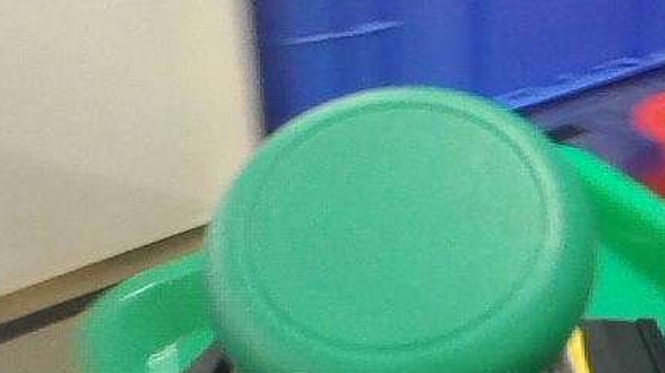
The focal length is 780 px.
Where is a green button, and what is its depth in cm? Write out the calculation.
Location: (399, 254)
Endpoints: (207, 262), (593, 262)
Span in the image = 593 - 207 = 386 px
Actual span ~ 3.6 cm
Distance from the camera = focal length * actual span / span in the image = 780 * 3.6 / 386 = 7.3 cm
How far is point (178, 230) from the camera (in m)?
0.428
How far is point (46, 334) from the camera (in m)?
0.371
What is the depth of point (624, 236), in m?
0.370
